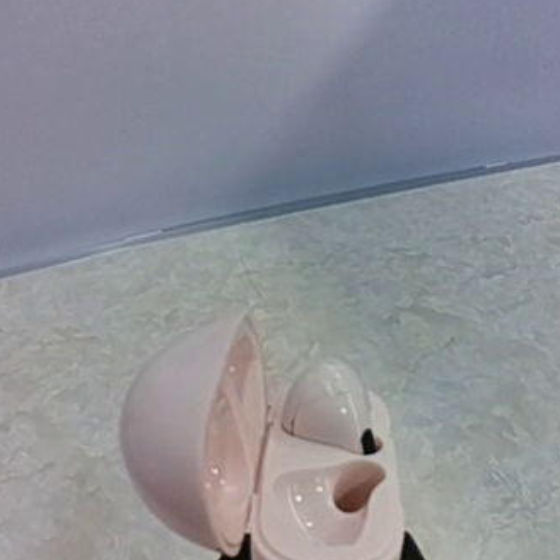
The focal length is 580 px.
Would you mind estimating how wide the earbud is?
about 13 mm
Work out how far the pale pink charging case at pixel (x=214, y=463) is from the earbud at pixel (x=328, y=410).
about 24 mm
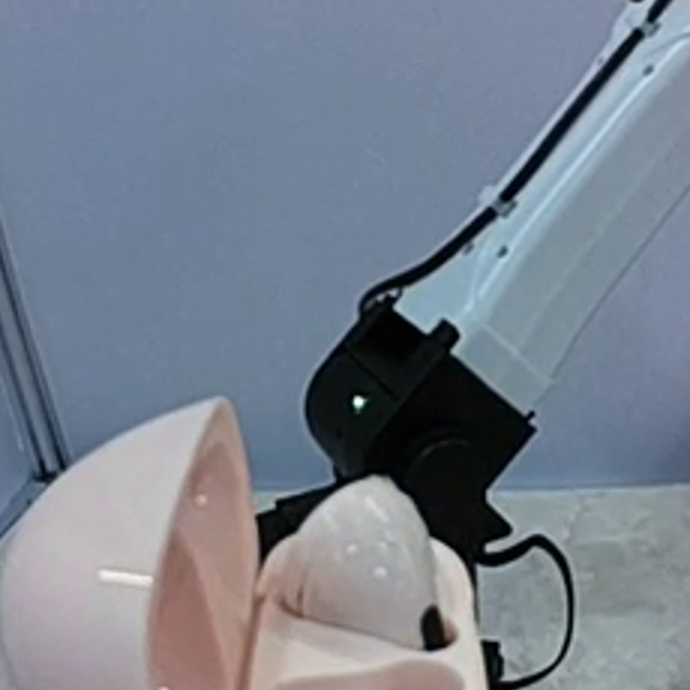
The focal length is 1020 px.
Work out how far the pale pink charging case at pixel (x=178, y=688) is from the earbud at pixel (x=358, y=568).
about 21 mm
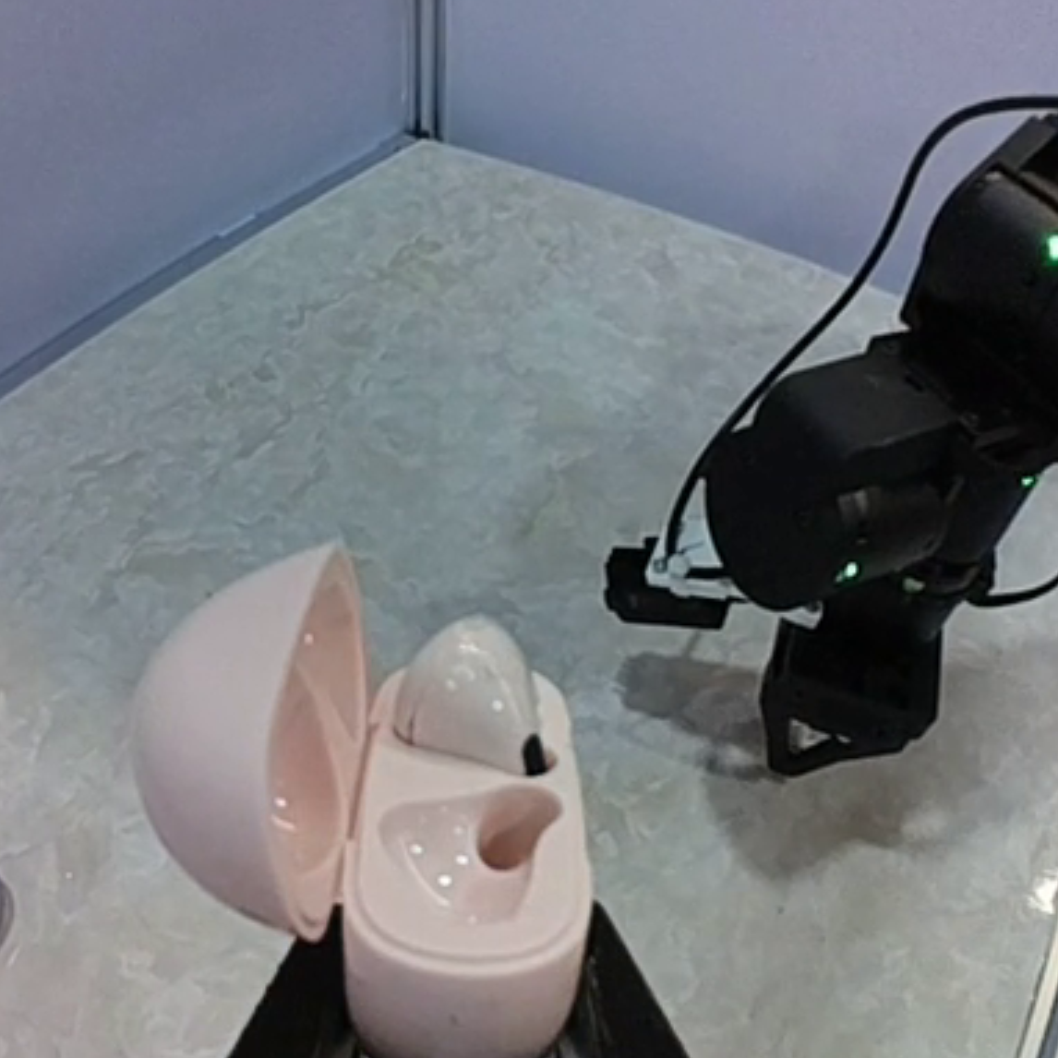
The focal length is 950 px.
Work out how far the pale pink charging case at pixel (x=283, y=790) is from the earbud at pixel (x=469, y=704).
about 23 mm
